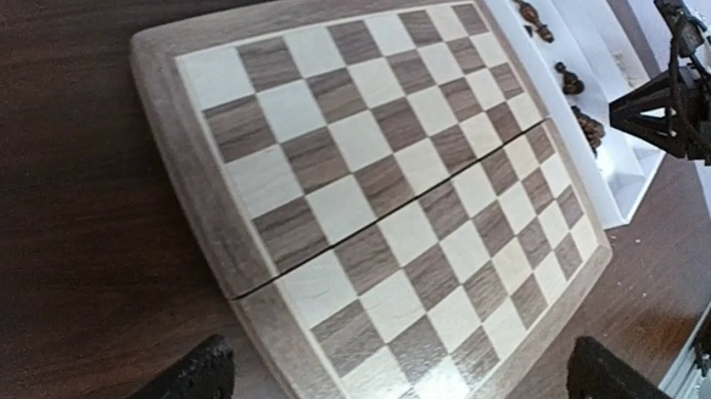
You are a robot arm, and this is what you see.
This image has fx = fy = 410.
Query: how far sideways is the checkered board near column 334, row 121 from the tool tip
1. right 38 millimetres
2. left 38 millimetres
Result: 2. left 38 millimetres
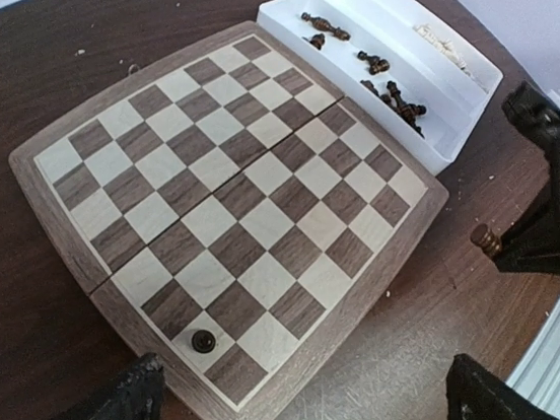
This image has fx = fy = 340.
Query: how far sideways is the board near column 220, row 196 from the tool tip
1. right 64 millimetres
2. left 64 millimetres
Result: 2. left 64 millimetres
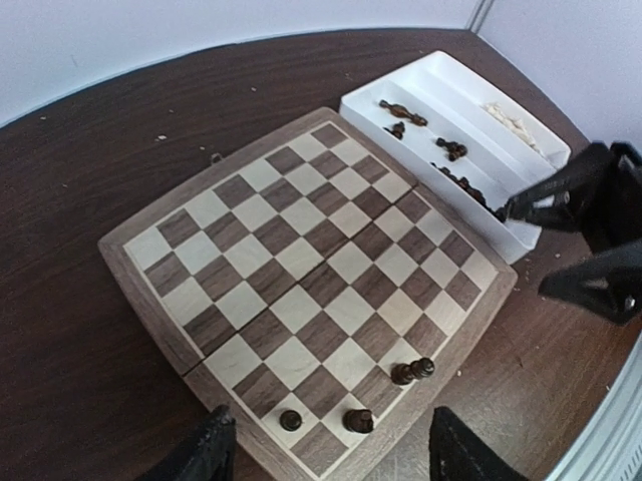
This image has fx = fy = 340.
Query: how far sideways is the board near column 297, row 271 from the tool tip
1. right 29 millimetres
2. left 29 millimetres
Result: 2. left 29 millimetres
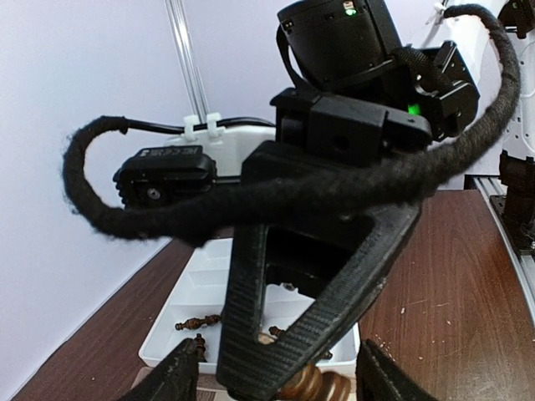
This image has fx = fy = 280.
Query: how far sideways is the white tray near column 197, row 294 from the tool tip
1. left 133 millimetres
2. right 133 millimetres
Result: 1. left 133 millimetres
